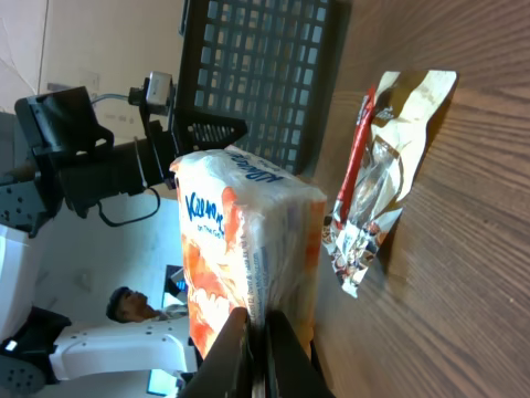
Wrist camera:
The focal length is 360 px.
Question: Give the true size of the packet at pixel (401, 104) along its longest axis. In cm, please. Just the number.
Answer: 21.9

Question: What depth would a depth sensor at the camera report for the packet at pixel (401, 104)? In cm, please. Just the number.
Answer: 33.9

